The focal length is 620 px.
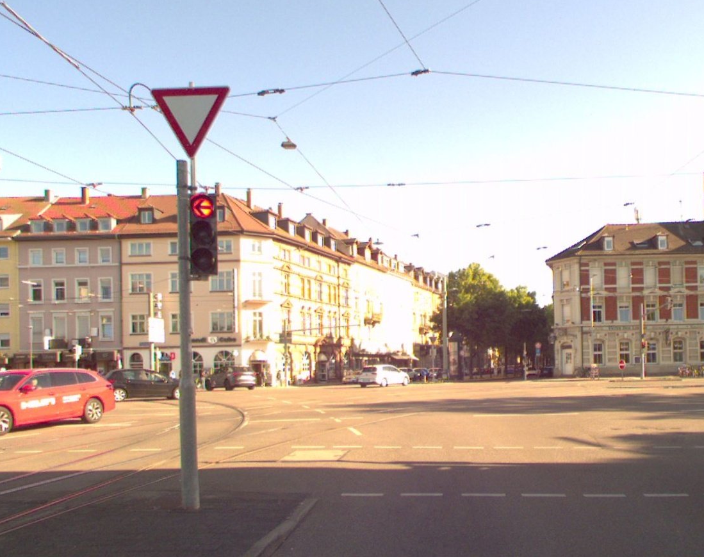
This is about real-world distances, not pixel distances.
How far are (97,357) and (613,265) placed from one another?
1897 inches

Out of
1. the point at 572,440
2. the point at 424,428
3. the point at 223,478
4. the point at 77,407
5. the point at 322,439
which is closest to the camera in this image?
the point at 223,478

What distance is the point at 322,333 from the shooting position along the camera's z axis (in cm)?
7072

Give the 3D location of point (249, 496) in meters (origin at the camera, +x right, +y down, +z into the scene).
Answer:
(-1.10, 2.38, 6.80)

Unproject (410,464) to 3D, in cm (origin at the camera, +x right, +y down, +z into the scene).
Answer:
(87, 263, 860)

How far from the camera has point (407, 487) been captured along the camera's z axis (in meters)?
7.22

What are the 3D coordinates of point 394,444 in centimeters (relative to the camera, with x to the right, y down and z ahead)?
(80, 290, 1074)

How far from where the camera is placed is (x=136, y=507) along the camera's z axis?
6.42 meters

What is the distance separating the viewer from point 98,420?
677 inches

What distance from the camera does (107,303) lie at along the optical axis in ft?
203

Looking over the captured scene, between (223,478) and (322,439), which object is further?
(322,439)

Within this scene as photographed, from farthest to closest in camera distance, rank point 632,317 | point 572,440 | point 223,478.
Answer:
point 632,317
point 572,440
point 223,478

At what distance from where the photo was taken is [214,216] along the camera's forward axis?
6.71m

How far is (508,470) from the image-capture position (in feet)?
26.4

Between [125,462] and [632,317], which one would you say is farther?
[632,317]

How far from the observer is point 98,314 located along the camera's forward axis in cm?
6189

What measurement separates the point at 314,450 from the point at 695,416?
33.0 ft

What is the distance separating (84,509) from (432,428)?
8.29 metres

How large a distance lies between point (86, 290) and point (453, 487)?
200 feet

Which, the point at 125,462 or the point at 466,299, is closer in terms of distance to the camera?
the point at 125,462

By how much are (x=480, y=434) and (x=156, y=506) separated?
7.42 m

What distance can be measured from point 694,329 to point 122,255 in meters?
53.8

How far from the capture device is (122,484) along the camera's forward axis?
25.5ft
